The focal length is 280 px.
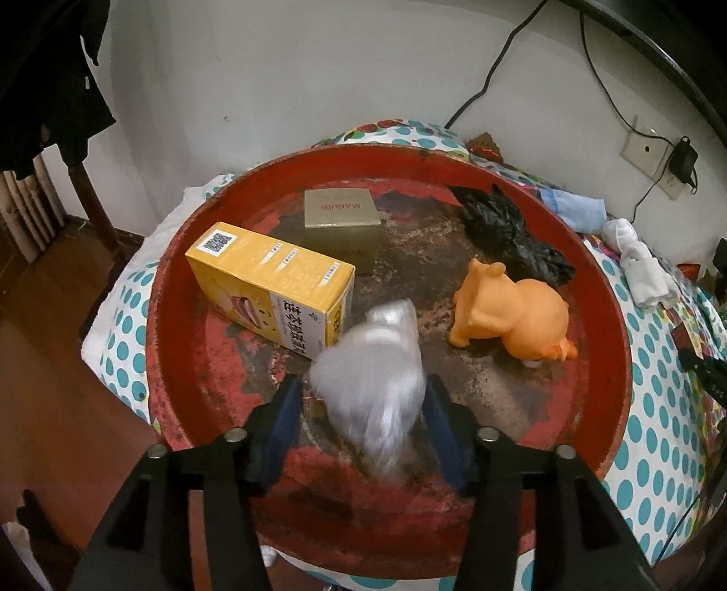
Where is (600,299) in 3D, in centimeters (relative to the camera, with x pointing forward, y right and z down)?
(16.3, 18.9, -0.7)

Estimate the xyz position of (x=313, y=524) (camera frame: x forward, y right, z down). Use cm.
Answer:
(9.1, -2.1, 9.1)

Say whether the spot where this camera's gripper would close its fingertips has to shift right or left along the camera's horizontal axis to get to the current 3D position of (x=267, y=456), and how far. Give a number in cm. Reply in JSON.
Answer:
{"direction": "left", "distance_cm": 2.7}

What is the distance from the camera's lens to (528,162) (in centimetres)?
35.3

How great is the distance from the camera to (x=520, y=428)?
5.22 inches

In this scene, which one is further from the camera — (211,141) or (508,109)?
(211,141)

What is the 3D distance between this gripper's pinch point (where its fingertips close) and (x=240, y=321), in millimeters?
79

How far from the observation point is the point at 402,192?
26.2 cm

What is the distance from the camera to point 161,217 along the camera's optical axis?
785 mm

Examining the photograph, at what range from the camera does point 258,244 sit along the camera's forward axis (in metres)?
0.13

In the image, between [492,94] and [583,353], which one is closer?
[583,353]

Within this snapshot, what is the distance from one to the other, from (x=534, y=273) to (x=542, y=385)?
7.7 centimetres

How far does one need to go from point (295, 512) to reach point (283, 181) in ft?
0.81

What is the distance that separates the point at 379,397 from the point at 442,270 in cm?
13.0

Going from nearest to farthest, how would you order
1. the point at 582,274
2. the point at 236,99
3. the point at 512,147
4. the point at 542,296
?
1. the point at 542,296
2. the point at 582,274
3. the point at 512,147
4. the point at 236,99

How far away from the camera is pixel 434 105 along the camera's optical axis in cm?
34.1

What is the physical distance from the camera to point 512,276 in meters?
0.19

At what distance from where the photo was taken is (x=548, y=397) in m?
0.14

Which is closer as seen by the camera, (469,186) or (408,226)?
(408,226)

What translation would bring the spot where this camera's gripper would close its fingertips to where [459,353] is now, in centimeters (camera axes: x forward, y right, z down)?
(3.0, 5.9, -0.8)

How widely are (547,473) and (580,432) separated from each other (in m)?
0.11

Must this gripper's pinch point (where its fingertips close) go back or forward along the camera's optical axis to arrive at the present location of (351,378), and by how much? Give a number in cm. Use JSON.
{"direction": "back", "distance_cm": 2.5}

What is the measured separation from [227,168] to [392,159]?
495 millimetres

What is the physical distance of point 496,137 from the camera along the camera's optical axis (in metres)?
0.34

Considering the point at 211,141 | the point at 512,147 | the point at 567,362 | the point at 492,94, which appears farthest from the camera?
the point at 211,141

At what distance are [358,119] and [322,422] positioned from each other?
1.518ft

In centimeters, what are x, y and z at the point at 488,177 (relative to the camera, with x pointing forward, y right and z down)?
(24.0, 12.8, -13.2)
